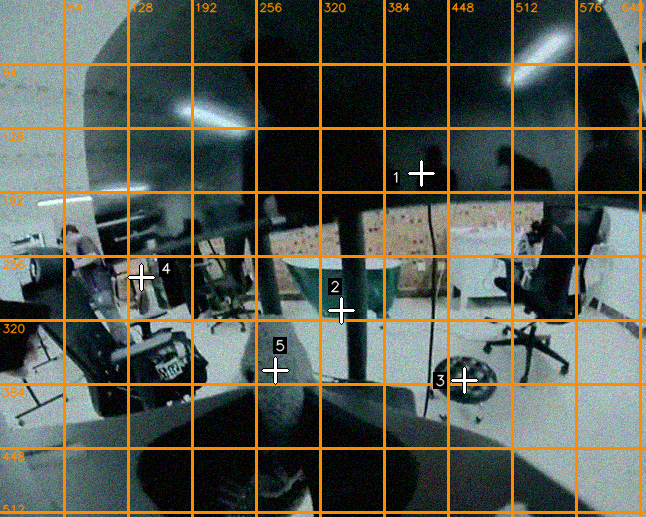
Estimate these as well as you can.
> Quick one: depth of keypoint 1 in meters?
0.23 m
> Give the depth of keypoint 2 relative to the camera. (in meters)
2.25 m
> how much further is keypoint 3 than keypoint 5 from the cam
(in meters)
0.80 m
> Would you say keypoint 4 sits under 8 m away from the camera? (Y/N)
Y
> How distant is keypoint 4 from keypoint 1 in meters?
5.12 m
